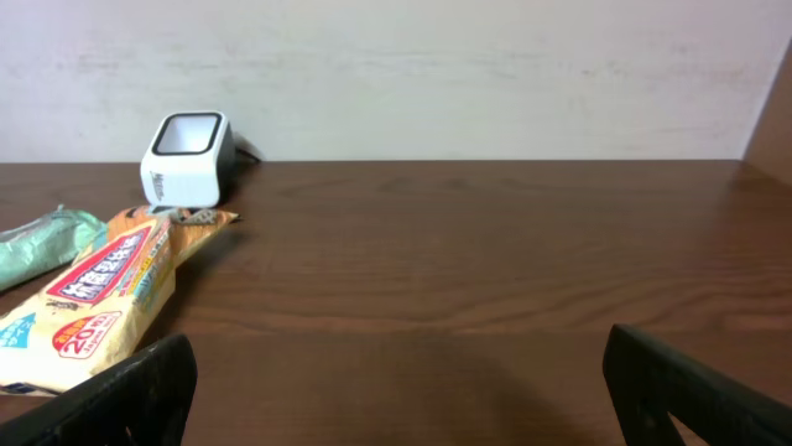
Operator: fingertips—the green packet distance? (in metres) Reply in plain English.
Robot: The distance separating the green packet from the fingertips is 0.428 m.
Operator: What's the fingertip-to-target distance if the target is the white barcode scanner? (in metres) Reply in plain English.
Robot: The white barcode scanner sits 0.444 m from the gripper's fingertips.
